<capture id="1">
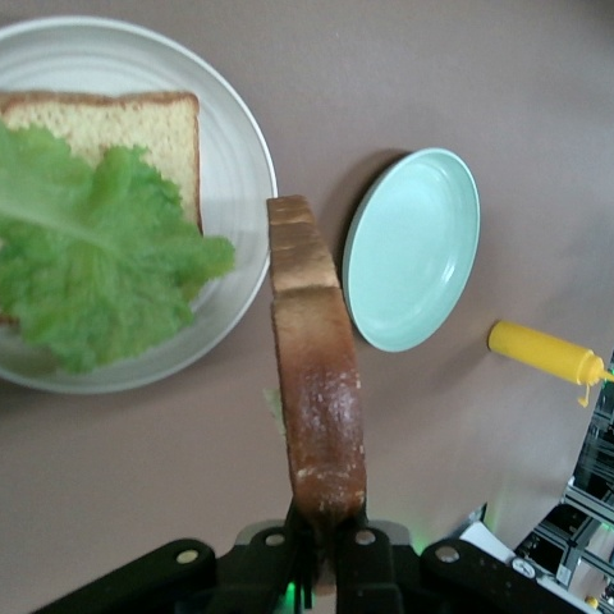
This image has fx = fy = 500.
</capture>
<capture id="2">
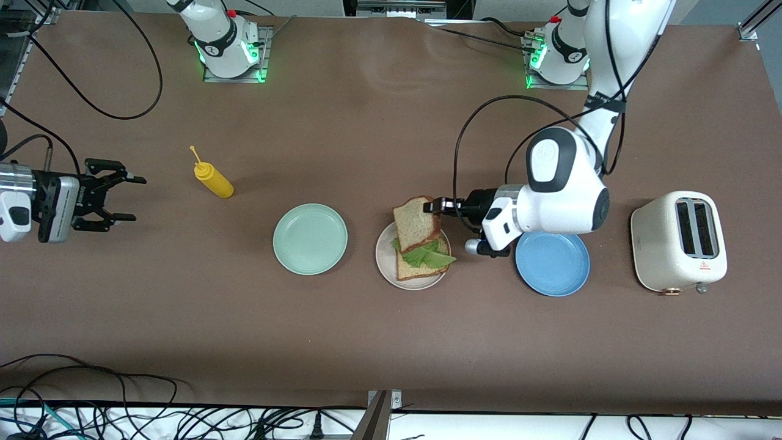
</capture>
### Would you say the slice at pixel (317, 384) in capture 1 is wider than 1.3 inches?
No.

